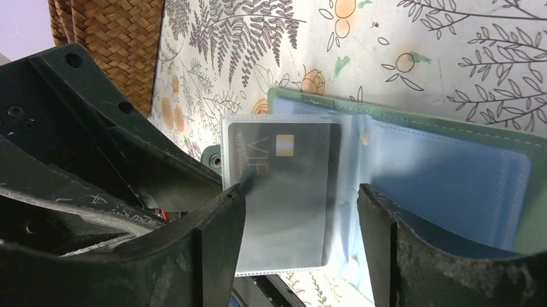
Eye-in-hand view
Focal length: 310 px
what's the forward distance to the grey credit card located at (284, 153) from the fingertips along the gripper's pointing direction
The grey credit card located at (284, 153): 0.9cm.
Tell me if the tool tip is pointed at the grey credit card located at (284, 153) with no more than 3cm of miss. Answer yes or no.
Yes.
